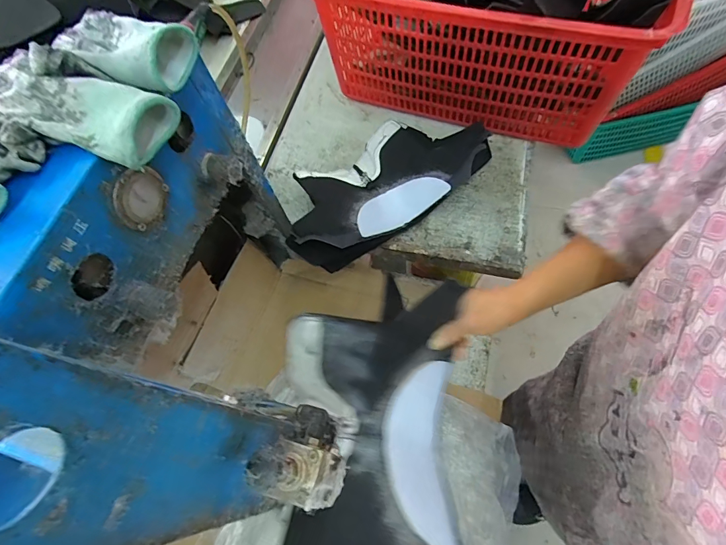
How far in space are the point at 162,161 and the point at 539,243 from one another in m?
1.331

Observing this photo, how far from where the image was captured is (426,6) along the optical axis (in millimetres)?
564

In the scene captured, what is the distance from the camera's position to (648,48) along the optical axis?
0.511 meters

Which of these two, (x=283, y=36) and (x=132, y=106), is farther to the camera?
(x=283, y=36)

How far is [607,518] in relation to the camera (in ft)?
1.096

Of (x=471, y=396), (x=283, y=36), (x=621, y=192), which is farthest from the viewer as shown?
(x=283, y=36)

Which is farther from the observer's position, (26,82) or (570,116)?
(570,116)

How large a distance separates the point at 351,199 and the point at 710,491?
546 millimetres

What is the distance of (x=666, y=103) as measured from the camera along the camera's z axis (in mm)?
1308

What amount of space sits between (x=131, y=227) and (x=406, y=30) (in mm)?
521

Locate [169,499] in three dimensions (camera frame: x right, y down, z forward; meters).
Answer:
(-0.081, 0.095, 0.161)

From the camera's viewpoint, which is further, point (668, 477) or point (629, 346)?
point (629, 346)

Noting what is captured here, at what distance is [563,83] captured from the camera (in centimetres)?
60.1

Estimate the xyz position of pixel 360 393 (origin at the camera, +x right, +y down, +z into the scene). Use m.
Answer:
(-0.003, 0.132, 0.423)

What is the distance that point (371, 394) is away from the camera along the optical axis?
42.7 cm

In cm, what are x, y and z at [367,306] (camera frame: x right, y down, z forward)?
(0.9, 6.5, 73.6)

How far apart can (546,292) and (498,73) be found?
39.9cm

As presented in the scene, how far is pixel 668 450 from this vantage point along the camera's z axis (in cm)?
24.9

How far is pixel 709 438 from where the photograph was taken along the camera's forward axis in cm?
21.1

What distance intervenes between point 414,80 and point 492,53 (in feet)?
0.491

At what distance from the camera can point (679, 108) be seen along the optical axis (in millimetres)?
1339

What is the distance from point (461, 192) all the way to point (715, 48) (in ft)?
3.695

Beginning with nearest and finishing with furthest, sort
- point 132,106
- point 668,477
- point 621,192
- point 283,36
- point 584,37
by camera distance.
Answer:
point 668,477
point 132,106
point 621,192
point 584,37
point 283,36
